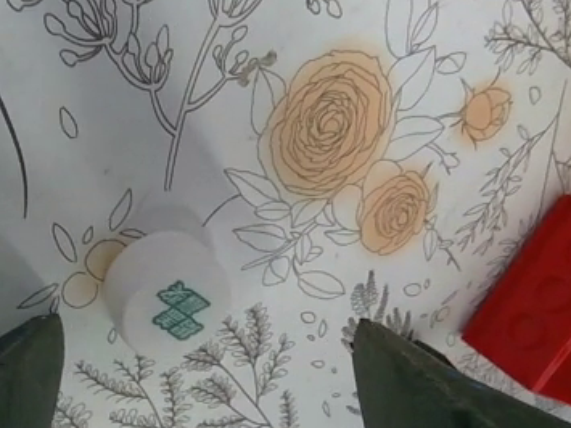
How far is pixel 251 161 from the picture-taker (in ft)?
0.52

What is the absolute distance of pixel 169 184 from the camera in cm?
14.7

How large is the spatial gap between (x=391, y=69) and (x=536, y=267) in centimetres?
10.3

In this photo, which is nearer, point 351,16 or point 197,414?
point 351,16

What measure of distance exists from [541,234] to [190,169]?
14.3cm

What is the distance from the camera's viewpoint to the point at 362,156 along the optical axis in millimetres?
176

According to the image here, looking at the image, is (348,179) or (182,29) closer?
(182,29)

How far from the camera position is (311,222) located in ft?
0.58

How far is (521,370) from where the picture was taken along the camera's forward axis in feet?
0.72

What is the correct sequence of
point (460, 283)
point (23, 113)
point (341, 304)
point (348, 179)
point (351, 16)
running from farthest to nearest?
1. point (460, 283)
2. point (341, 304)
3. point (348, 179)
4. point (351, 16)
5. point (23, 113)

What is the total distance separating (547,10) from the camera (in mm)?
191

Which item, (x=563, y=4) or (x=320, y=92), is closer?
(x=320, y=92)

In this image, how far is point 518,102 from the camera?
201 millimetres

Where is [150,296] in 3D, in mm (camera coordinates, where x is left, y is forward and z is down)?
(31, 142, 19)

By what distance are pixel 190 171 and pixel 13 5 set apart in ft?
0.17

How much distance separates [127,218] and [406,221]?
9.0 cm

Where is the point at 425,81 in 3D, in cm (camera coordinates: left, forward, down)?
(-3.7, 17.7, -3.5)

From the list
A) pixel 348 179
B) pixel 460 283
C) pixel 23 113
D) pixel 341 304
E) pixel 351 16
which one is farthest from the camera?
pixel 460 283

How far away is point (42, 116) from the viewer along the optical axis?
0.407 ft

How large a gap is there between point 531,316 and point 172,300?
138mm

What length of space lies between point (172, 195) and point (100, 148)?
0.02 meters

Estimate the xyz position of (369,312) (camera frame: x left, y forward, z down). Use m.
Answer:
(-0.027, 0.207, 0.032)

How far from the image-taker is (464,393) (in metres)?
0.10
